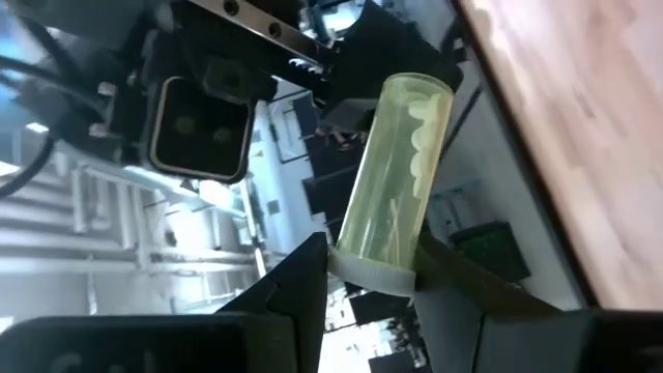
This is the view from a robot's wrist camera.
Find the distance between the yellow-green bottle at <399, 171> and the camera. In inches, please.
3.8 inches

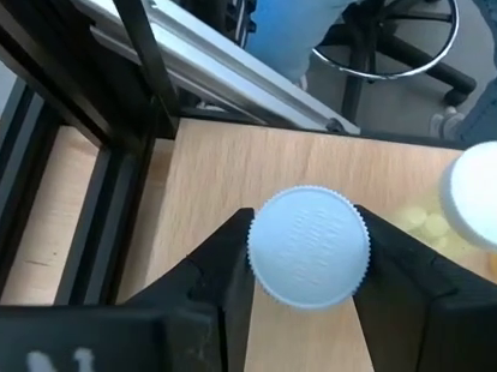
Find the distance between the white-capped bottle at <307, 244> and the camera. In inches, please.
3.3 inches

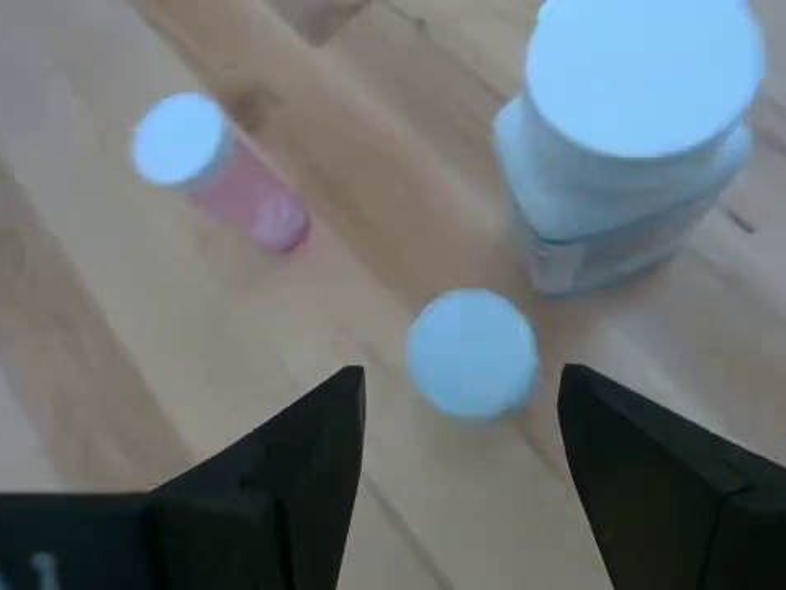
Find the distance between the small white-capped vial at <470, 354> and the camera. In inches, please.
4.3 inches

